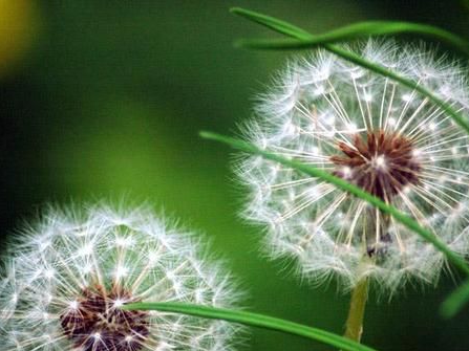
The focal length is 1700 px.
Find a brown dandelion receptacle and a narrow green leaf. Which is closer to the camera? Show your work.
Brown dandelion receptacle: pixel (104, 325), depth ≈ 30.6 cm
Narrow green leaf: pixel (385, 210), depth ≈ 24.3 cm
Compare the depths: 24.3 < 30.6
Answer: narrow green leaf
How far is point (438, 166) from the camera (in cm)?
32.7
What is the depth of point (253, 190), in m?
0.341
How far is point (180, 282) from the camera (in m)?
0.327
